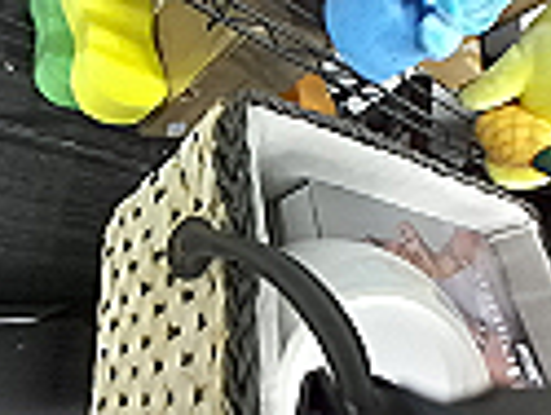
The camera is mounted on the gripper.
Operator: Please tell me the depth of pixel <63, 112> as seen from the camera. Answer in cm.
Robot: It's 75.4 cm away.
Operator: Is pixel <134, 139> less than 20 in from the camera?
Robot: nope
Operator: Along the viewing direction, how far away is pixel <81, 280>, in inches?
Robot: Roughly 28.1 in from the viewpoint.
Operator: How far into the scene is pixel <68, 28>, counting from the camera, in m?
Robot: 0.531 m.
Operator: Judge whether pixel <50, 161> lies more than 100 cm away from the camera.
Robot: nope
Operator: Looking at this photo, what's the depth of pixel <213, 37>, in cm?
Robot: I'd estimate 48.1 cm.
